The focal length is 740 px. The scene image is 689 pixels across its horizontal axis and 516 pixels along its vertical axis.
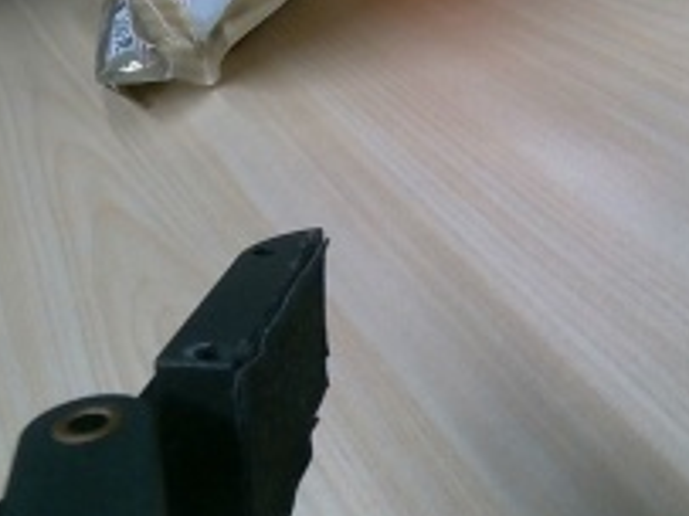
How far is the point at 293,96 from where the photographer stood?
22.5 cm

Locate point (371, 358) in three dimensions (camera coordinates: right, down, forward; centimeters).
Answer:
(0.6, 2.2, 16.4)

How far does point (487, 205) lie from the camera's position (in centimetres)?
17.3

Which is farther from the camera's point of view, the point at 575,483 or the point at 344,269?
the point at 344,269

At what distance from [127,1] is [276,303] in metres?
0.20

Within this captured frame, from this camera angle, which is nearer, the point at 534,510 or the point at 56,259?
the point at 534,510

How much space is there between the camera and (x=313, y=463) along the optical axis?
156 mm

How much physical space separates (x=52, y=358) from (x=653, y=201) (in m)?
0.16

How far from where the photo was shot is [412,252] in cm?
17.5

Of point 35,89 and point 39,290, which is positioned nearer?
point 39,290

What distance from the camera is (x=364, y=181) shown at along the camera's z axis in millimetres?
194

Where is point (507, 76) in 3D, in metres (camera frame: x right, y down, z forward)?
(0.044, -0.049, 0.193)

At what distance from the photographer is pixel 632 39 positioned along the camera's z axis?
0.18 m

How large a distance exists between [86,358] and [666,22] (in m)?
0.17

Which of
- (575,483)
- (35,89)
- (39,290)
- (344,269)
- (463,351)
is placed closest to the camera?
(575,483)

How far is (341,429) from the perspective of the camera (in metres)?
0.16

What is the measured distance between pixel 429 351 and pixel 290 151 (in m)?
0.08

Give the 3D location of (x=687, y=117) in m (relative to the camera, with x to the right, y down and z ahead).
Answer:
(0.080, -0.033, 0.163)

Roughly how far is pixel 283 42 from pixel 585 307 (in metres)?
0.14

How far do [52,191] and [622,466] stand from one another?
0.634 ft

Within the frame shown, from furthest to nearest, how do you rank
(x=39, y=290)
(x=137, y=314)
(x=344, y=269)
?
1. (x=39, y=290)
2. (x=137, y=314)
3. (x=344, y=269)

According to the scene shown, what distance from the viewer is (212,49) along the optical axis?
23.3cm

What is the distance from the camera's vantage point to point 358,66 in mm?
221
